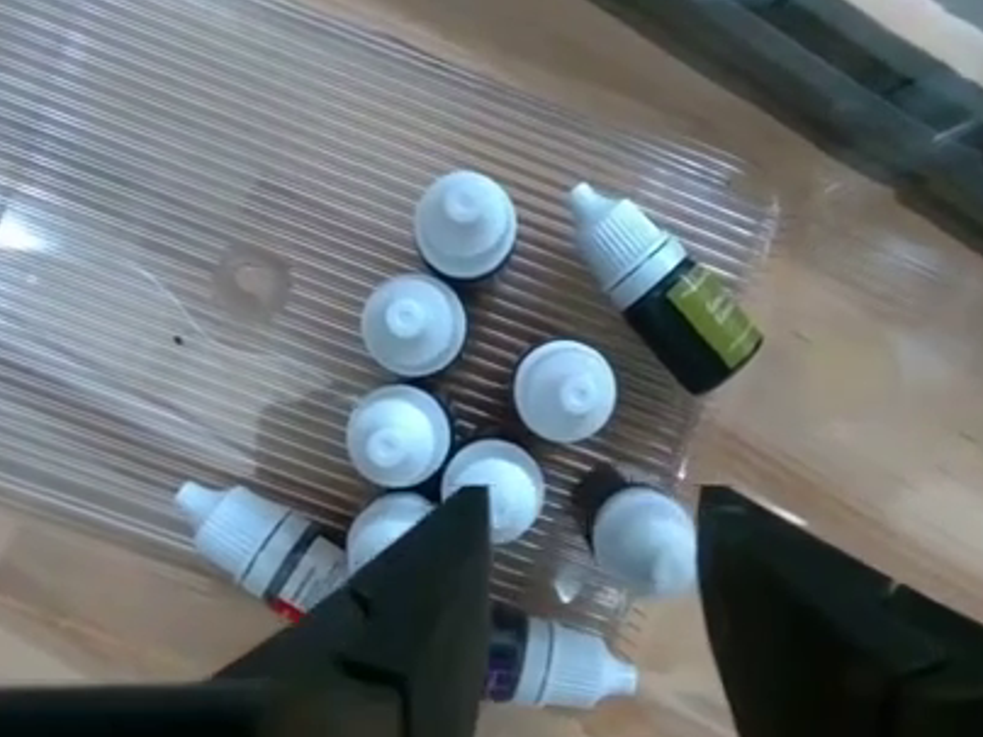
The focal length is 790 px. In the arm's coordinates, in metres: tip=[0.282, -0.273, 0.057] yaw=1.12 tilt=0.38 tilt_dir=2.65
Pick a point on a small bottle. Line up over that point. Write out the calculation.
Small bottle: pixel (667, 293)
Going straight down, the gripper lands at: (563, 474)
Offset right in the image ≈ 0.017 m
Offset up in the image ≈ 0.035 m
Image right, in the arm's axes = (cos(yaw), sin(yaw)) = (cos(1.12), sin(1.12)) = (0.436, 0.900)
Image up, in the arm's axes = (-sin(yaw), cos(yaw)) = (-0.900, 0.436)
Move = offset right × image right + offset up × image up = 0.017 × (0.436, 0.900) + 0.035 × (-0.900, 0.436) = (-0.024, 0.031) m
New position = tip + move = (0.282, -0.273) + (-0.024, 0.031) = (0.258, -0.242) m
Length of the move = √((-0.024)² + 0.031²) = 0.039 m
Already lined up (within 0.02 m)? 0.039 ≥ 0.02, so no
